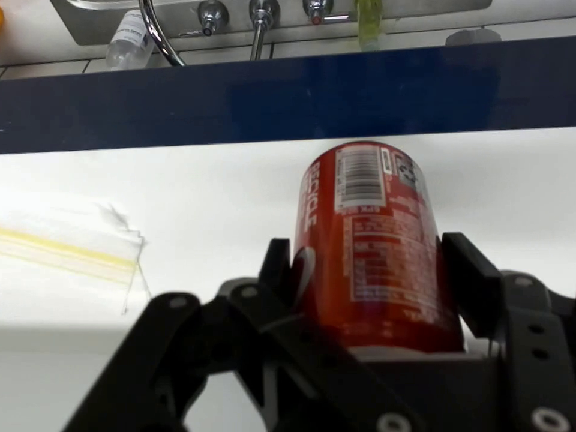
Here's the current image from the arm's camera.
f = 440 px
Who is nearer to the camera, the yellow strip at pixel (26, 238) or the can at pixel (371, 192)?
can
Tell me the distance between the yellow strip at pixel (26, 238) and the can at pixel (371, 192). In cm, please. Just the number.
26.9
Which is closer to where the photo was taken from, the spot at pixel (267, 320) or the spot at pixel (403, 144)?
spot at pixel (267, 320)
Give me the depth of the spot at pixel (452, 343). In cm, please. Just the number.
12.4
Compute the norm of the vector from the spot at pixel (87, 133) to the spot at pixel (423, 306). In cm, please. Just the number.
20.7
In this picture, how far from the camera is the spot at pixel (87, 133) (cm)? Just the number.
24.6
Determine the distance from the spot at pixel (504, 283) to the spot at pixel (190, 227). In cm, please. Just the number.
20.8
